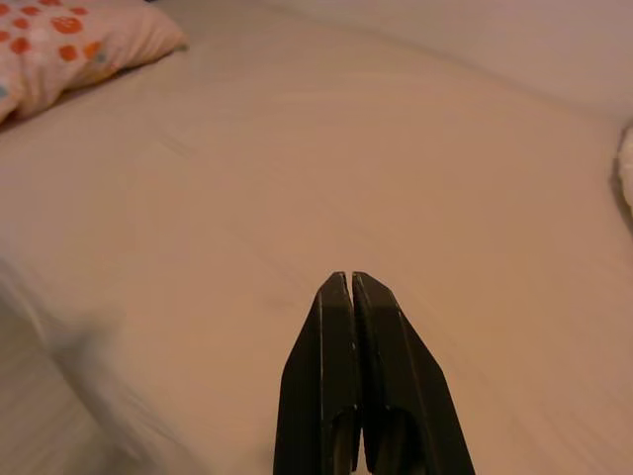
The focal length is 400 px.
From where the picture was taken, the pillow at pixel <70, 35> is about 72.0 cm away.
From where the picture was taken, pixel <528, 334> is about 43.1 cm away.
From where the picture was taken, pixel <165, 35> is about 85.6 cm away.
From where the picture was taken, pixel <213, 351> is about 38.8 cm away.
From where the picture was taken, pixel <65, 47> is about 71.5 cm away.
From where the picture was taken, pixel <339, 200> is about 53.4 cm away.
